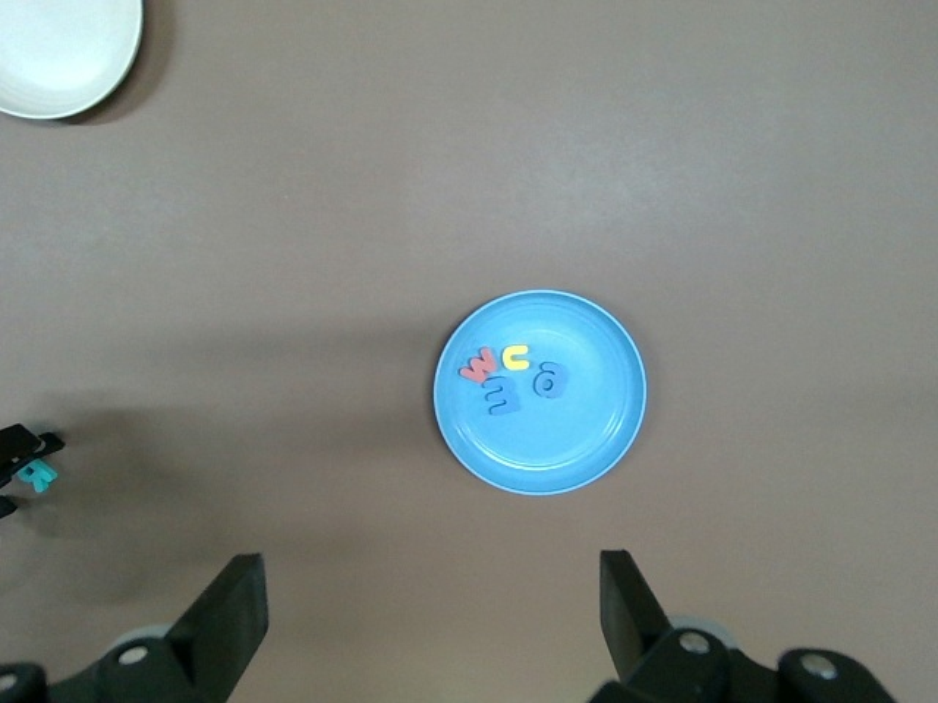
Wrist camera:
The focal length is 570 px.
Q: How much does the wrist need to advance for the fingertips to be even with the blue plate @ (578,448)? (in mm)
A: around 380 mm
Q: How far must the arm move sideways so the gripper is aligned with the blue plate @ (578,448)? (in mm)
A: right by 117 mm
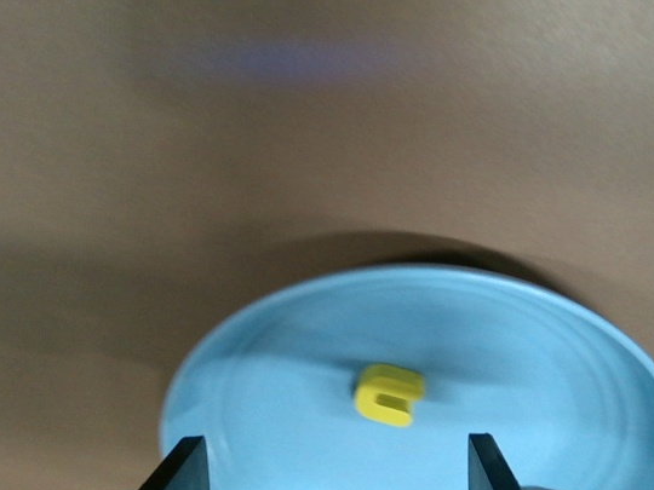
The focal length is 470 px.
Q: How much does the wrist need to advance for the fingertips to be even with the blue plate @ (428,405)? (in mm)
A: around 21 mm
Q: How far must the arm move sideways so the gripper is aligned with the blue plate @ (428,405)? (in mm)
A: right by 34 mm
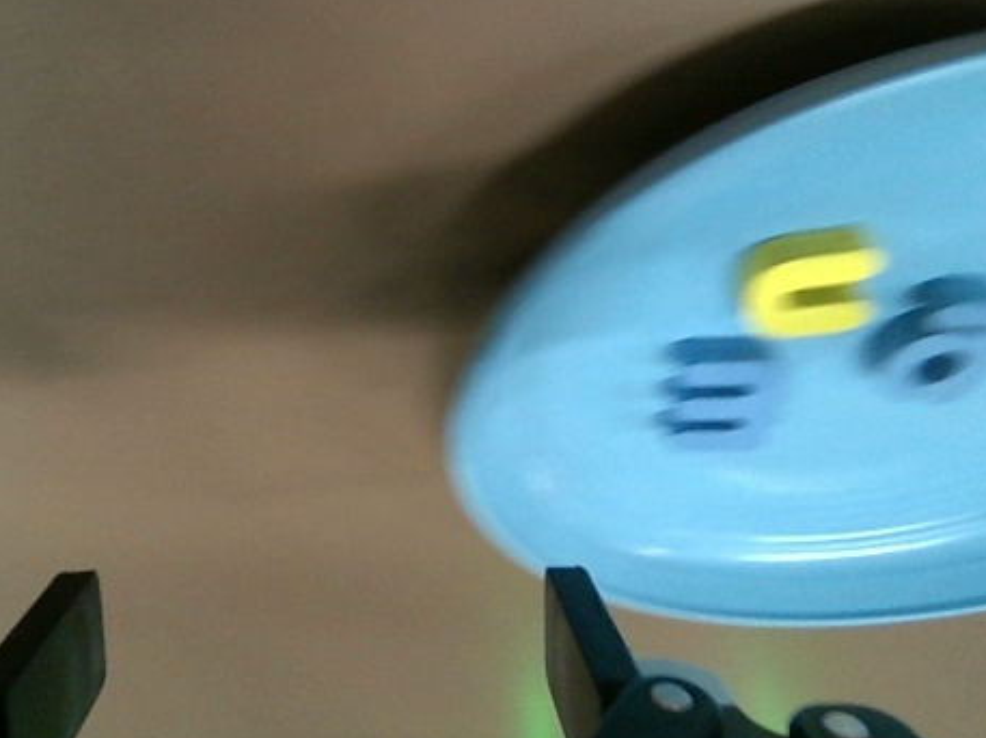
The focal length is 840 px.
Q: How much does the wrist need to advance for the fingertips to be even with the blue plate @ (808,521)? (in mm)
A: around 67 mm
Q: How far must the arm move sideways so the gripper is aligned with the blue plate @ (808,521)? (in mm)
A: right by 132 mm
